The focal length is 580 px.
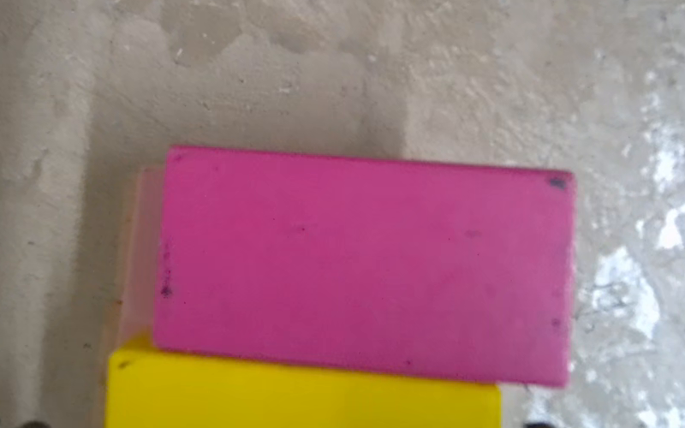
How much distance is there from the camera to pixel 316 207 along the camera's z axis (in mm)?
86

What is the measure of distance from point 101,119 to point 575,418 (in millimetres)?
121

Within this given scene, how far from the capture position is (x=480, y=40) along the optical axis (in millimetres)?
128

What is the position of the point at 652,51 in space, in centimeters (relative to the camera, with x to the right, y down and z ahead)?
(6.6, -3.4, 12.9)

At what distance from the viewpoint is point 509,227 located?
0.285ft

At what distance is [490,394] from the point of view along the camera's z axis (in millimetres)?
89

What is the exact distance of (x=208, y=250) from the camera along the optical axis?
0.087 m

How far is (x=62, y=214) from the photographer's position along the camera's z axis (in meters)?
0.131

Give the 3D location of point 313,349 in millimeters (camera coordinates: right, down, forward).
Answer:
(-5, 18, 88)

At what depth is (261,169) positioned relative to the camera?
0.086 m

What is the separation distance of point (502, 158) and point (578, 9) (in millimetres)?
35

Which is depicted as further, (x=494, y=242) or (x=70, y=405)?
(x=70, y=405)

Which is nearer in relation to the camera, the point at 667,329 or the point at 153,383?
the point at 153,383

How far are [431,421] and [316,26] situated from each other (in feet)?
0.262

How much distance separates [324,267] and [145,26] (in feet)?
0.252

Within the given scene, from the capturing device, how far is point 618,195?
0.130 meters

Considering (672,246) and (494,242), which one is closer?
(494,242)

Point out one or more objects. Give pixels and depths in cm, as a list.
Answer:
- magenta brick [361,266]: 8.7 cm
